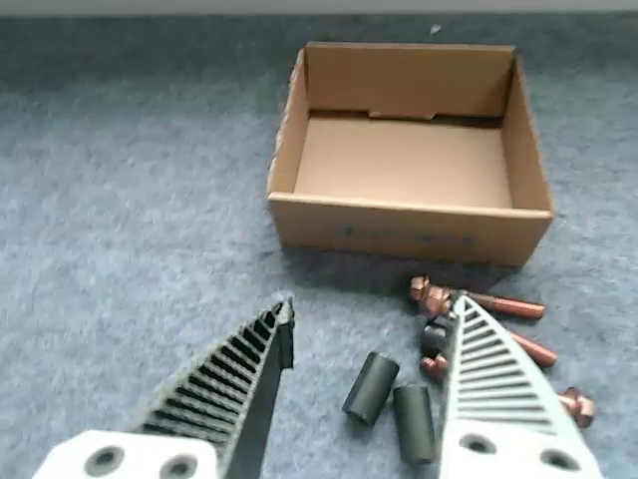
**Question:** Judging from the image, how far is the surface at (554, 28) from the surface at (264, 338) in inches? Tell me briefly.
**Answer:** The surface at (554, 28) and the surface at (264, 338) are 17.2 inches apart.

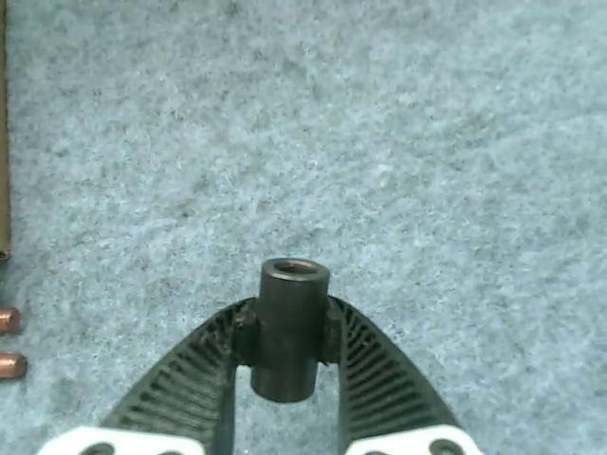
**Question:** Judging from the image, how far is the surface at (81, 198) from the surface at (465, 98) in inches? Tell me briefly.
**Answer:** The surface at (81, 198) and the surface at (465, 98) are 6.6 inches apart.

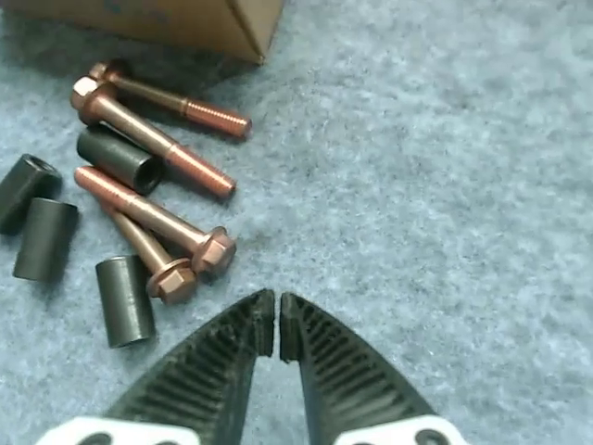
**Question:** Judging from the image, how far is the surface at (116, 362) from the surface at (57, 191) in inches? Tell me briefly.
**Answer:** The surface at (116, 362) and the surface at (57, 191) are 3.3 inches apart.

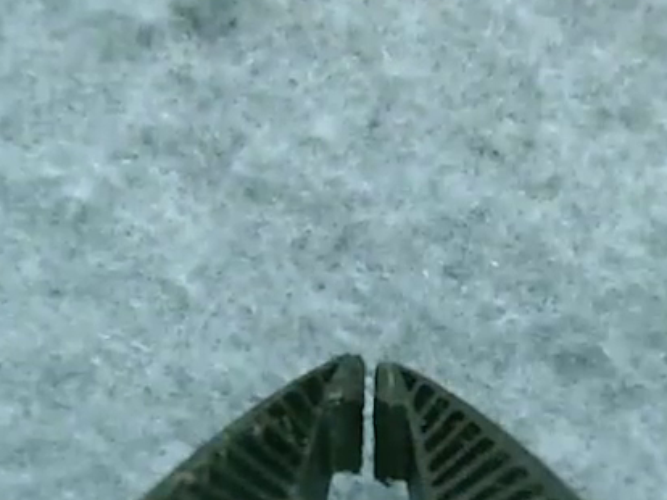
**Question:** Judging from the image, how far is the surface at (439, 300) from the surface at (142, 125) in inches? Tell me briefly.
**Answer:** The surface at (439, 300) and the surface at (142, 125) are 2.7 inches apart.

